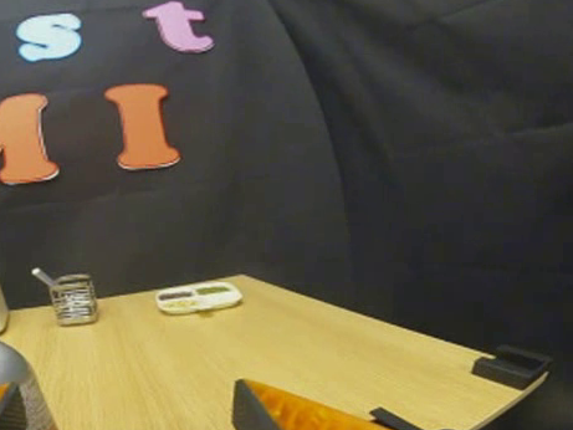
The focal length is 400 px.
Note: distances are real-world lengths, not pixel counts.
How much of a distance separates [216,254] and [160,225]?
177mm

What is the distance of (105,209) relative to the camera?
0.94 meters

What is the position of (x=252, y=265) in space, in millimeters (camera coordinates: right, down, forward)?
(-92, 159, 1112)

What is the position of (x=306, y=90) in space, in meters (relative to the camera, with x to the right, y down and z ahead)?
(0.088, -0.427, 1.179)

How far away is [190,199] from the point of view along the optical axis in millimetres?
1040

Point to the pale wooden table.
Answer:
[155, 407]

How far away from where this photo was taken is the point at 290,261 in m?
1.14

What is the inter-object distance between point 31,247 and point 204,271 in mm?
466

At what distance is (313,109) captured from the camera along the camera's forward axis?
1.18 meters

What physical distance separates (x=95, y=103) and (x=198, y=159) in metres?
0.33

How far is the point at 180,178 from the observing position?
1.03 m

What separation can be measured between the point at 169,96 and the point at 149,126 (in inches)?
4.64

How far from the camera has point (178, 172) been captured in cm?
103.0

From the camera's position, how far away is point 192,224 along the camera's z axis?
1040 mm

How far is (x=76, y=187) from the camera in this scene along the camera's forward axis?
911 millimetres
